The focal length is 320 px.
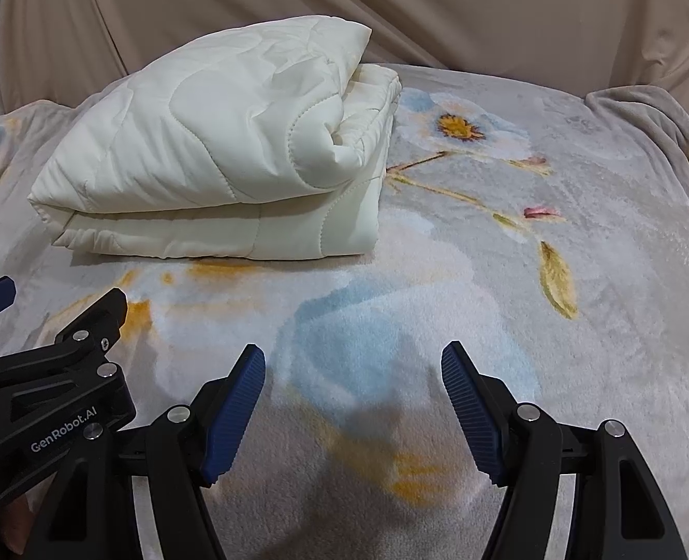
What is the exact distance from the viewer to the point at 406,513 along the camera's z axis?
0.334ft

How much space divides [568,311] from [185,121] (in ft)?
0.83

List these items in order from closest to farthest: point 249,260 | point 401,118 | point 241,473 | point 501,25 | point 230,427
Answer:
point 230,427
point 241,473
point 249,260
point 401,118
point 501,25

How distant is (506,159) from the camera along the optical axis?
28.1 cm

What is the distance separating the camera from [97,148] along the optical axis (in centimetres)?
14.7

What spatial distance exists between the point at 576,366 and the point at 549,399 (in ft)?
0.10

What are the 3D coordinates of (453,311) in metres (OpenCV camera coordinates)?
(0.060, 0.018, 0.167)

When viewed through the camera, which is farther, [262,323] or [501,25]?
[501,25]

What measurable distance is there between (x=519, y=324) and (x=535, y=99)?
0.46m

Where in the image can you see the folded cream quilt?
(217, 155)

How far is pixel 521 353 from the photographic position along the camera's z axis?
151 mm

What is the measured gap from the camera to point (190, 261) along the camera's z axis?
0.18m

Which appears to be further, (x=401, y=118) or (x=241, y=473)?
(x=401, y=118)

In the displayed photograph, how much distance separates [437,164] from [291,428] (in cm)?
24.9

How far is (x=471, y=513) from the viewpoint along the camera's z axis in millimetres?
99

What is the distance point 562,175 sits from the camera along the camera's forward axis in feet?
0.89

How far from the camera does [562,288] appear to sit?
0.18 meters

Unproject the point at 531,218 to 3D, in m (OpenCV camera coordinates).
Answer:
(0.152, -0.049, 0.225)
